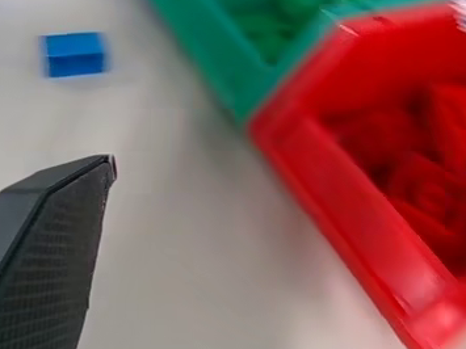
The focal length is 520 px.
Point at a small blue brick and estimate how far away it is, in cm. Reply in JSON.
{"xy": [71, 54], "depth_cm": 27.9}
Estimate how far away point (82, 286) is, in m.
0.084
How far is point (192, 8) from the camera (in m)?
0.282
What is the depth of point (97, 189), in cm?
9.3
